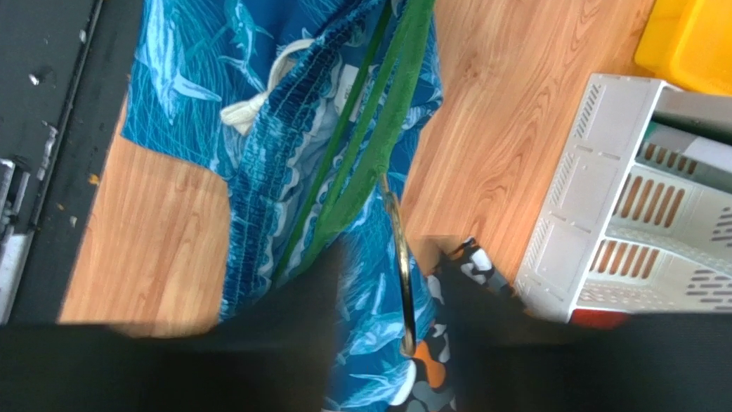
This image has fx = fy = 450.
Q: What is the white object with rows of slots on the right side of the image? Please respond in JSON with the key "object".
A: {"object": "plastic basket"}
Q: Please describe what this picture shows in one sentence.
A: A dark two-fingered gripper is positioned over a green item with a metal hook and blue patterned fabric, with a white perforated basket to the right on a wood-grain surface.
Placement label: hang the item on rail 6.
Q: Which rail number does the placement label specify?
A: The label specifies rail 6.
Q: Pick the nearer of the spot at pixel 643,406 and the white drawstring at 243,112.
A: The spot at pixel 643,406
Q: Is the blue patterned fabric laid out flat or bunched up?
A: The blue patterned fabric is bunched up.
